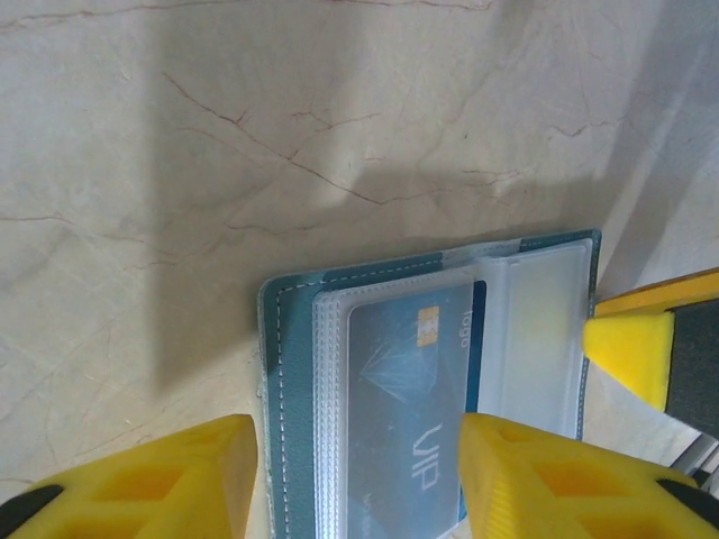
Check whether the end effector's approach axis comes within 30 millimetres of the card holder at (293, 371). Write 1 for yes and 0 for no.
1

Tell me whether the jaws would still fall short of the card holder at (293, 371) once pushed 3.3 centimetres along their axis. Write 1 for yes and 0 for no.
0

